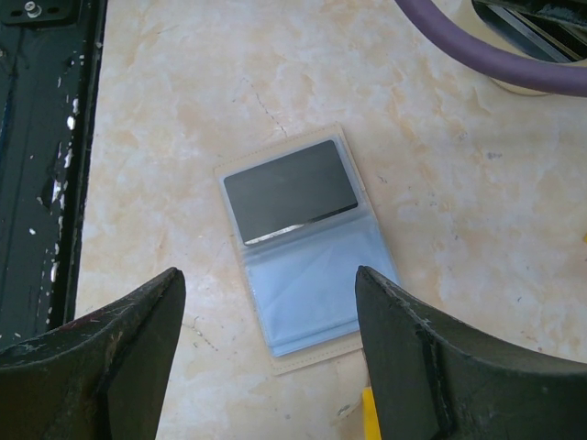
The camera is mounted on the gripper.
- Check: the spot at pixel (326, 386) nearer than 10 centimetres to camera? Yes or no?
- no
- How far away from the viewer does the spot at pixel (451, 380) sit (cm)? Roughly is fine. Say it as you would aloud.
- seven centimetres
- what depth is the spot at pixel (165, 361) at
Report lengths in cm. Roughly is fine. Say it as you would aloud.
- twelve centimetres
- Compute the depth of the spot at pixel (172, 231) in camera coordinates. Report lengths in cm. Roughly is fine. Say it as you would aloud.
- twenty-nine centimetres
